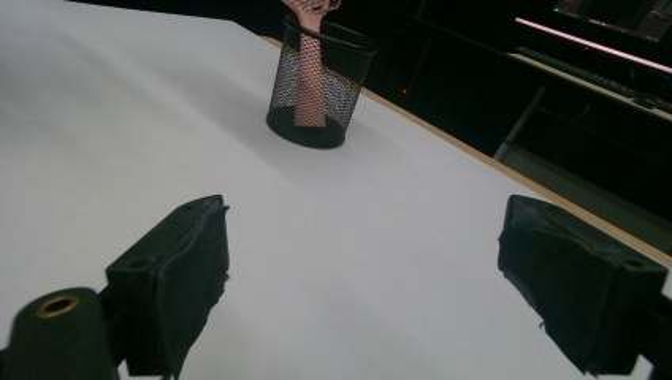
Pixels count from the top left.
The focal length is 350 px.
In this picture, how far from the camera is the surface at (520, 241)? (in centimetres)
approximately 8.6 centimetres

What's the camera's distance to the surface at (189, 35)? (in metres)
approximately 0.497 metres

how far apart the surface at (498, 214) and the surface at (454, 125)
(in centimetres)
approximately 152.8 centimetres

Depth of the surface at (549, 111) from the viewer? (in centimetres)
approximately 150.3 centimetres

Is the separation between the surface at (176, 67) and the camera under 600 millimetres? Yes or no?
yes

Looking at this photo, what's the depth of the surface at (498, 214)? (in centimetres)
approximately 33.3 centimetres

